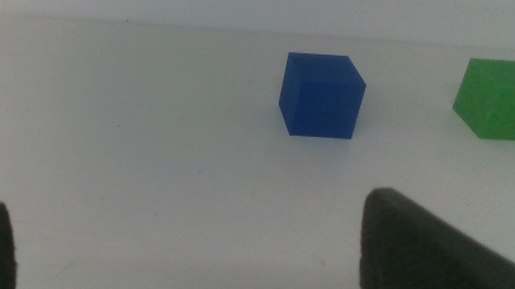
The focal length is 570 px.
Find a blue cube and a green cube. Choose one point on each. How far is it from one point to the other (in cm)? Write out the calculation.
Blue cube: at (324, 84), depth ≈ 43.8 cm
Green cube: at (508, 95), depth ≈ 45.5 cm
Difference in the image plane ≈ 14.9 cm
Depth difference = 45.5 - 43.8 = 1.7 cm
Total distance = √(difference in the image plane² + depth difference²) = √(14.9² + 1.7²) = 15.0 cm
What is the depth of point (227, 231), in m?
0.36
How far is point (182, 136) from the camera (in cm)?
45.7
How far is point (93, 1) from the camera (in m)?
0.64
